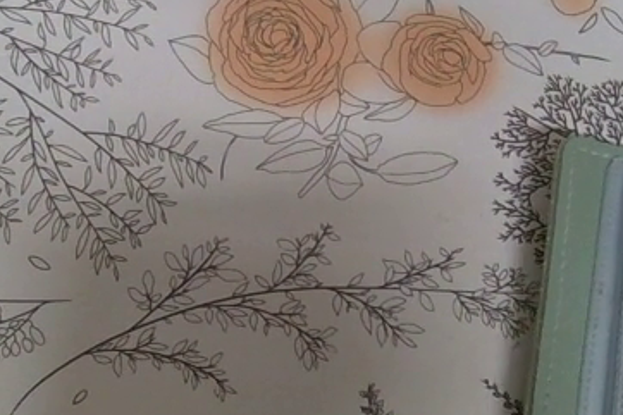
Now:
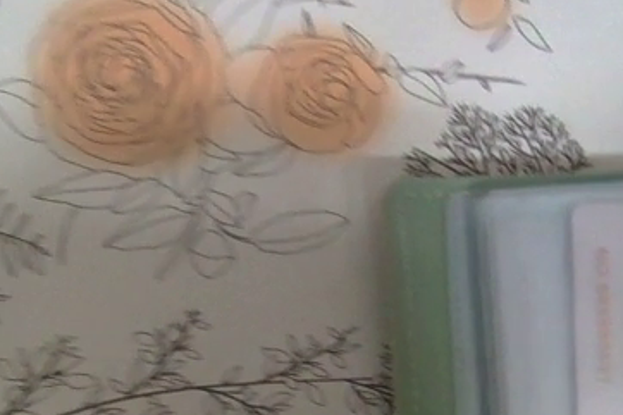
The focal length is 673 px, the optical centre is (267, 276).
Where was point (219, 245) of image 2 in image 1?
[350, 174]
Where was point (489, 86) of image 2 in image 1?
[579, 61]
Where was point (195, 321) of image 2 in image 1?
[328, 233]
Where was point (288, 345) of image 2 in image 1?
[404, 258]
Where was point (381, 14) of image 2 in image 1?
[489, 0]
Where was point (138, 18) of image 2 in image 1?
out of view
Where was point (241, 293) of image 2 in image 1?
[367, 214]
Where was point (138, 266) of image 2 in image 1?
[283, 186]
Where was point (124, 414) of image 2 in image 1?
[265, 304]
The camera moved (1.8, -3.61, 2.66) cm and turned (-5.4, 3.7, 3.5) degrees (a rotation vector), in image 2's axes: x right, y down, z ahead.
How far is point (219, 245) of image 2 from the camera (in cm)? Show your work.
Same point in image 1: (350, 174)
Lens distortion: small
With the camera's turn undone = (350, 174) rotated by (5.4, -3.7, -3.5) degrees = (299, 105)
Disparity in y = 105 − 245 = -140 px
Pixels from centre = 105 − 276 = -171 px
Depth = (focal length × move down − pixels from centre × move ahead) / disparity = (673 × (-3.61) − (-171) × 2.66) / (-140) = (-2429.53 − (-454.86)) / (-140) = -1974.67 / (-140) = 14.1 cm
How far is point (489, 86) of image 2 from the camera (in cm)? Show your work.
Same point in image 1: (579, 61)
Lens distortion: small
With the camera's turn undone = (579, 61) rotated by (5.4, -3.7, -3.5) degrees = (522, -22)
Disparity in y = -22 − 86 = -108 px
Pixels from centre = -22 − 276 = -298 px
Depth = (focal length × move down − pixels from centre × move ahead) / disparity = (673 × (-3.61) − (-298) × 2.66) / (-108) = (-2429.53 − (-792.68)) / (-108) = -1636.85 / (-108) = 15.2 cm
